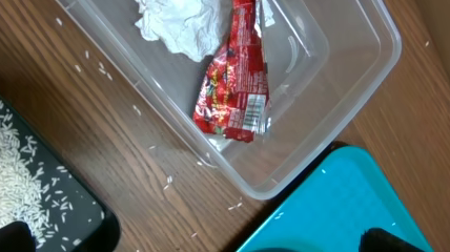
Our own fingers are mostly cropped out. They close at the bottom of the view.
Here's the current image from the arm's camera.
From the tips of the fingers, how far forward along the approach axis is the crumpled napkin seen at <175, 3>? (in centimeters) Number only.
24.2
how far to strafe and how far to raise or lower to aim at the crumpled napkin seen at <175, 3>
(in centimeters) Number only. Positive means right and down.
(-1.9, -3.3)
How far left or right of the fingertips is the red wrapper seen at <234, 78>? (in centimeters) Number only. Count right as positive.
+3.4
how far is the red wrapper seen at <234, 78> in front of gripper along the direction its pointing
(in centimeters) Number only.
22.6
